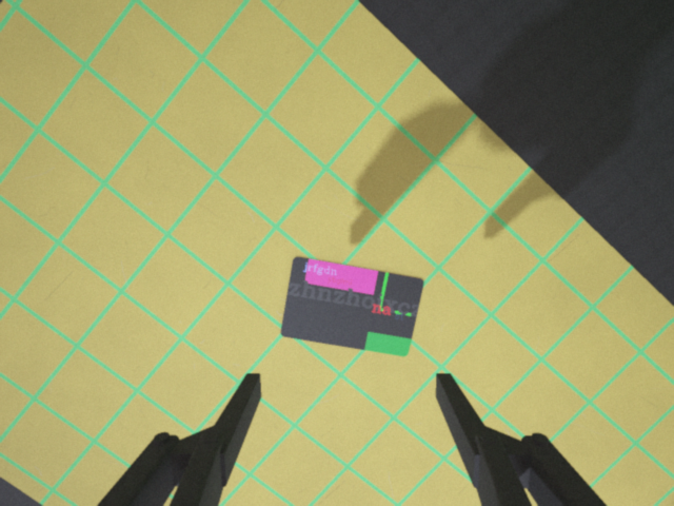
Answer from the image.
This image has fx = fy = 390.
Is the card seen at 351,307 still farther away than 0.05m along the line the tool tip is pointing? yep
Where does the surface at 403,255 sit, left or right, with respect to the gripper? right
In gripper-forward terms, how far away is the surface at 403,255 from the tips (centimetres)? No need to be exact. 9
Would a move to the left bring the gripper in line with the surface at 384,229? nope
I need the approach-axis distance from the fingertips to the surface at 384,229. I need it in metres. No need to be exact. 0.09
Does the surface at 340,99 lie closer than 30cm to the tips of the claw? yep
